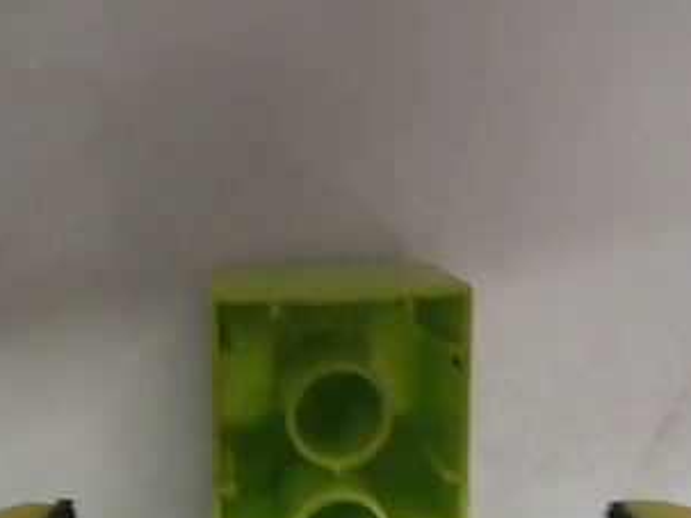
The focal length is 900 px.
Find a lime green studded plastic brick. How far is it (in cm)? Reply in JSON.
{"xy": [338, 510], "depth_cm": 11.5}
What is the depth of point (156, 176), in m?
0.123
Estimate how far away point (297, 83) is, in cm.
12.5
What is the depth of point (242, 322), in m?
0.116
